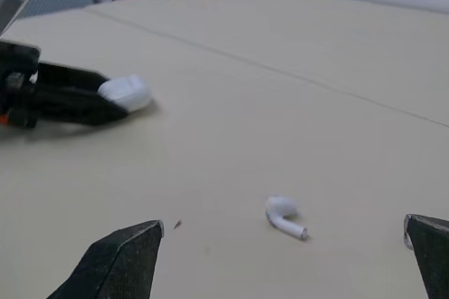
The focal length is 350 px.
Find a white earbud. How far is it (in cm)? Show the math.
Pixel: (280, 207)
Endpoints: (275, 197), (292, 236)
Apparent size = √((292 - 275)² + (236 - 197)²) = 43 px
Physical size ≈ 2.5 cm
Depth = focal length · physical size / apparent size = 350 · 2.5 / 43 = 20.3 cm
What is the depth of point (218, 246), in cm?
19.1
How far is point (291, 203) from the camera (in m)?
0.205
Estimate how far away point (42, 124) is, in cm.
30.6
